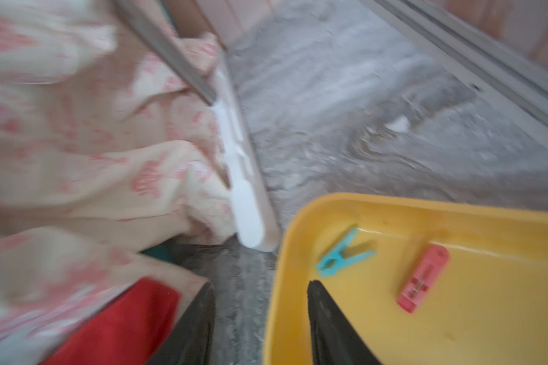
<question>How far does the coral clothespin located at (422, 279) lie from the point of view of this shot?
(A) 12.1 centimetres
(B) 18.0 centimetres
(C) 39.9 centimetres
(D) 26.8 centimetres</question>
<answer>B</answer>
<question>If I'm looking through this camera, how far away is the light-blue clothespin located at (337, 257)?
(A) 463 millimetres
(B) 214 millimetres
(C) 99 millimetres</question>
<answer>B</answer>
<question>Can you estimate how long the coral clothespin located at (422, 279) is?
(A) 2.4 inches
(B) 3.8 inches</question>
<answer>A</answer>
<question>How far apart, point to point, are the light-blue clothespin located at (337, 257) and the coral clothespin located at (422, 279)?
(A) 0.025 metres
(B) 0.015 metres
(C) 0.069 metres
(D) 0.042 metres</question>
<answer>C</answer>
